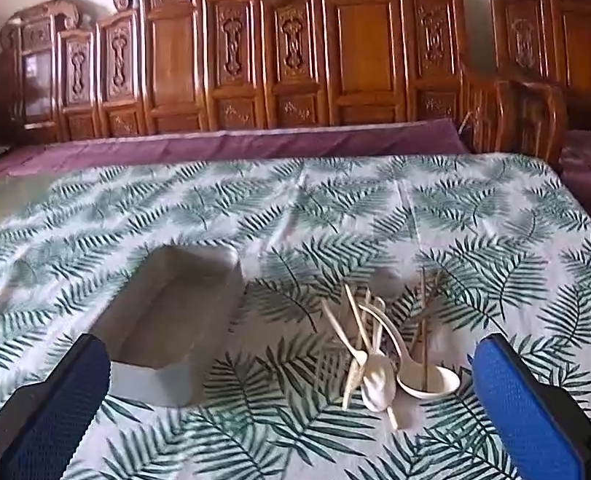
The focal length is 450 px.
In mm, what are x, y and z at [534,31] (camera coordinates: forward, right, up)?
(1264, 827, 704)

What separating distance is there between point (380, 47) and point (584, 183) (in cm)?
81.7

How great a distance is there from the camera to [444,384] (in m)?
0.385

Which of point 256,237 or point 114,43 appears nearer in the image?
point 256,237

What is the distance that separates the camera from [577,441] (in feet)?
0.229

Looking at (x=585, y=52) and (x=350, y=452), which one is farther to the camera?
(x=585, y=52)

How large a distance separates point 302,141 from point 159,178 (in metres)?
0.580

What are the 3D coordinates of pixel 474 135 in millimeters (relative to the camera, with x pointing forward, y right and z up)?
(1223, 526, 303)

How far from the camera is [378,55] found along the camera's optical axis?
4.614 feet

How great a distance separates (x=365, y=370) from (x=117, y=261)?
0.417 meters

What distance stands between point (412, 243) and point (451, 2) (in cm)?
111.4

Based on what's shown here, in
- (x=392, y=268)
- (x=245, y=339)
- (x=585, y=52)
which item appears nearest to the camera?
(x=245, y=339)

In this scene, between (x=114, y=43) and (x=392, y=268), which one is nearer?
(x=392, y=268)

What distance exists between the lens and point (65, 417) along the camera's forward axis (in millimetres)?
87

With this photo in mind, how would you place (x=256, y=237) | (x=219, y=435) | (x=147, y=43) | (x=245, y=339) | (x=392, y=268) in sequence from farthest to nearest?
(x=147, y=43)
(x=256, y=237)
(x=392, y=268)
(x=245, y=339)
(x=219, y=435)

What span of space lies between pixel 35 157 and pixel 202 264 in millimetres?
1431

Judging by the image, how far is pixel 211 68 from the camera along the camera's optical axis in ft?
5.023

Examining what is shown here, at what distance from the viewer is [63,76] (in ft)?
5.448

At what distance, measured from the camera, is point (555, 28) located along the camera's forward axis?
123.4 cm

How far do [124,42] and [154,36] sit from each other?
0.464 ft

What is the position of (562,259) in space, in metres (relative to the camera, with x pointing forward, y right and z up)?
(0.534, 0.363, -0.031)

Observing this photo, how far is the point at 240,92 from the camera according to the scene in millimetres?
1537

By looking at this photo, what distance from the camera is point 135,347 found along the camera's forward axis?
473mm
